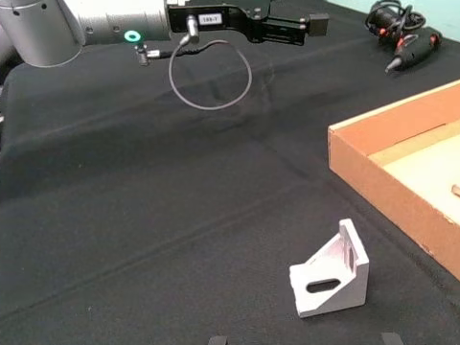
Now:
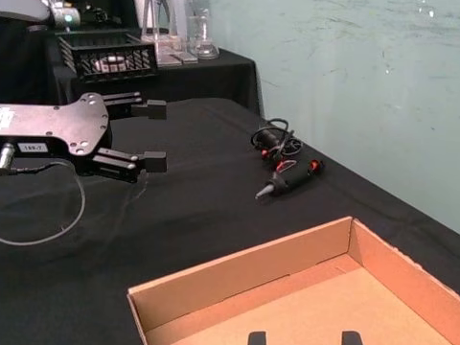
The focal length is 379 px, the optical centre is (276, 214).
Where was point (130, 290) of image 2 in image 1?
[331, 127]
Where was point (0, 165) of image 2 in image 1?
[191, 34]
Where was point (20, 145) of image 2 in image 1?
[200, 17]
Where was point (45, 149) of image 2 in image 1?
[220, 20]
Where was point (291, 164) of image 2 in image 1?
[413, 38]
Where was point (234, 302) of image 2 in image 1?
[404, 145]
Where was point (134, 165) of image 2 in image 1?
[304, 26]
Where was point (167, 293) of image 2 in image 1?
[357, 132]
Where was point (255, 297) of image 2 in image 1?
[421, 141]
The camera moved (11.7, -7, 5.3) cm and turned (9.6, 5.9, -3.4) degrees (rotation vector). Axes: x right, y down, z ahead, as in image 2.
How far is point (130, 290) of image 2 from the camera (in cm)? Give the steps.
Match in image 1: (331, 127)
Lens distortion: small
Without the rotation = (331, 127) rotated by (-9.6, -5.9, 3.4) degrees = (294, 195)
Shift in x = 294 - 130 = 164 px
Pixels from centre = 294 - 276 = 18 px
Depth = (focal length * move right - pixels from centre * move ahead) / shift = (379 * 11.7 - 18 * 5.3) / 164 = (4434.3 - 95.4) / 164 = 4338.9 / 164 = 26.5 cm
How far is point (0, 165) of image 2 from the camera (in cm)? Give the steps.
Match in image 1: (191, 34)
Lens distortion: small
Without the rotation = (191, 34) rotated by (-9.6, -5.9, 3.4) degrees = (164, 98)
Shift in x = 164 - 0 = 164 px
Pixels from centre = 164 - 276 = -112 px
Depth = (focal length * move right - pixels from centre * move ahead) / shift = (379 * 11.7 - (-112) * 5.3) / 164 = (4434.3 - (-593.6)) / 164 = 5027.9 / 164 = 30.7 cm
